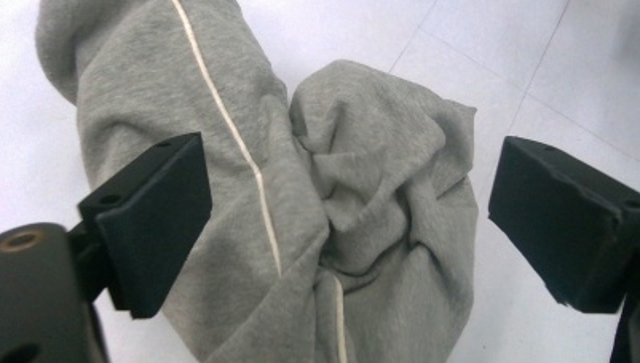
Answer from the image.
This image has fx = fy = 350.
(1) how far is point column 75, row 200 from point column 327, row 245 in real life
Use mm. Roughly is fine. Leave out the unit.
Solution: 146
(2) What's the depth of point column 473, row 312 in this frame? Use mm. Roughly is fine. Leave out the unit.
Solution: 196
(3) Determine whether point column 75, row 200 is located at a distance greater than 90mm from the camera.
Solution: Yes.
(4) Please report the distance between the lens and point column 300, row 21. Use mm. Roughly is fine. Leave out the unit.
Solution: 244
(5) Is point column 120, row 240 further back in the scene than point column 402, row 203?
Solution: No.
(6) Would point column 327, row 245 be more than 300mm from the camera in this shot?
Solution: No.
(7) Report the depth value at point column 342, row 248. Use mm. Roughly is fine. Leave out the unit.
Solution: 139
